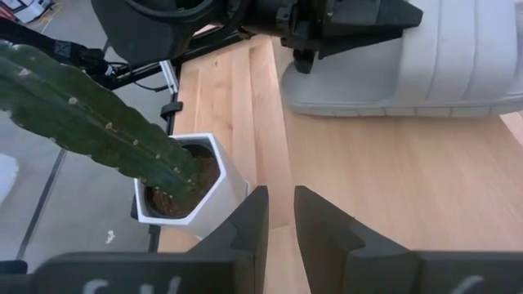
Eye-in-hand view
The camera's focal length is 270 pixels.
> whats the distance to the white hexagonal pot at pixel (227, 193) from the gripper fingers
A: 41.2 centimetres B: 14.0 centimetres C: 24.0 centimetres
C
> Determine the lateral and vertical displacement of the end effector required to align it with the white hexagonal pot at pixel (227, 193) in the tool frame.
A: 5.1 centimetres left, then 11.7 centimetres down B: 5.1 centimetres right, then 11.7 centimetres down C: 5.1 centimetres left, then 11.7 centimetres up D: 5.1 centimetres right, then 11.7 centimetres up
A
